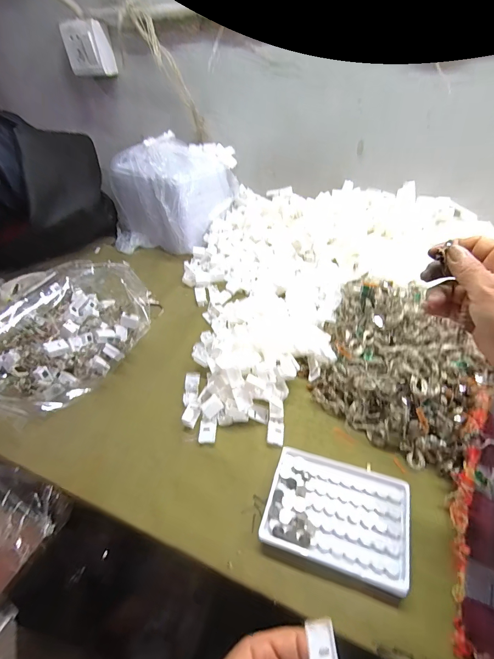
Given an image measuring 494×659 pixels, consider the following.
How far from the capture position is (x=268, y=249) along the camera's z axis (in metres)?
0.689

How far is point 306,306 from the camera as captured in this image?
559mm

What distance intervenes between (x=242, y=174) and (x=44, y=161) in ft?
1.256

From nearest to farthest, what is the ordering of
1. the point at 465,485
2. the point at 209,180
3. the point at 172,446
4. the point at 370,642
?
the point at 370,642 → the point at 465,485 → the point at 172,446 → the point at 209,180

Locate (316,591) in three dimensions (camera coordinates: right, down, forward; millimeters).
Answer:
(61, 227, 296)

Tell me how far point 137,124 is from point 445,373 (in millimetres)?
815

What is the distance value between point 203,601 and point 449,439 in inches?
32.87

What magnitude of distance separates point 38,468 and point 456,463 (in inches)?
18.26

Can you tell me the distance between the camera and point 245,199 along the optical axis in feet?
2.477

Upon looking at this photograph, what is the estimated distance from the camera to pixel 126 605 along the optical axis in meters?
0.831

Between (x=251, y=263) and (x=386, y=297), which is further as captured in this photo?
(x=251, y=263)

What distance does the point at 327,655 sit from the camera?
0.753 ft

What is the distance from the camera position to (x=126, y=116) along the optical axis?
2.570 ft

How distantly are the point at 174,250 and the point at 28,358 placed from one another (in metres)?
0.388

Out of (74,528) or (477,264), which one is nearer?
(477,264)

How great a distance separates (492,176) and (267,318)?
466 mm

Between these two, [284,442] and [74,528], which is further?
[74,528]

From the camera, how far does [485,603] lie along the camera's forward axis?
0.893 ft

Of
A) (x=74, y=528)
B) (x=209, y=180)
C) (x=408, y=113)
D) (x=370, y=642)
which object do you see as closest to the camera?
(x=370, y=642)

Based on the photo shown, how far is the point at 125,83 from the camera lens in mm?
736

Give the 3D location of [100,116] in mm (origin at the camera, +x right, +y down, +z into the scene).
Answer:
(-341, -494, 793)

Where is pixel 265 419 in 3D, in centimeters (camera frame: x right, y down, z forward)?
(2.3, 11.1, 42.0)

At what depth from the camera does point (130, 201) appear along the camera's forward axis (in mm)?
734
